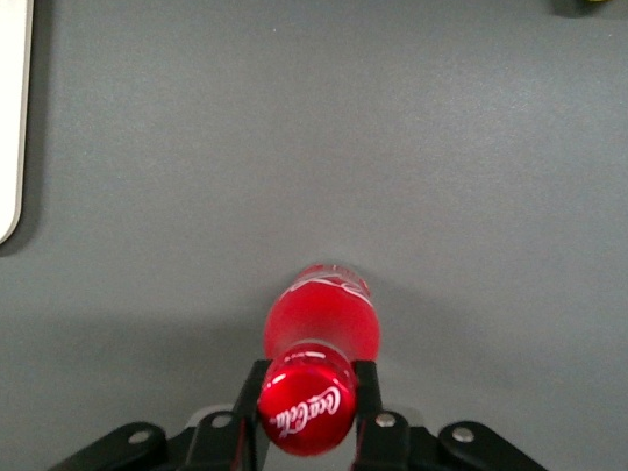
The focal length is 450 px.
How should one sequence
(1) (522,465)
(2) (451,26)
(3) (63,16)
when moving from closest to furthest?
(1) (522,465)
(2) (451,26)
(3) (63,16)

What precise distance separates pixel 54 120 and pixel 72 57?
0.045m

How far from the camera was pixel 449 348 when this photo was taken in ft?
0.986

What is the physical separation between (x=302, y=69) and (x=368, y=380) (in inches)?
9.15

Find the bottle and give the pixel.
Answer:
(318, 330)

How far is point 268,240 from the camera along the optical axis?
30.8 cm

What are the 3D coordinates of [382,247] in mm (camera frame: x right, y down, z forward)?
(46, 8, 302)

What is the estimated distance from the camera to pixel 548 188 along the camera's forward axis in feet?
0.957

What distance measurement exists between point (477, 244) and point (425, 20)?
0.155 metres

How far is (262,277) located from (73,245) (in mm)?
135

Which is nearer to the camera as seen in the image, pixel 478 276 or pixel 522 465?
pixel 522 465

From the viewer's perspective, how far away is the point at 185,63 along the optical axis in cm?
30.9

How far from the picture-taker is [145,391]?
319 millimetres

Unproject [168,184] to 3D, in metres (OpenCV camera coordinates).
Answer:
(-0.100, -0.035, 0.313)

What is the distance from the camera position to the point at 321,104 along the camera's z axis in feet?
0.992

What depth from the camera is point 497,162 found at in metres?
0.294

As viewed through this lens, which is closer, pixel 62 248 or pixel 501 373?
pixel 501 373

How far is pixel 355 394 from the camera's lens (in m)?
0.123
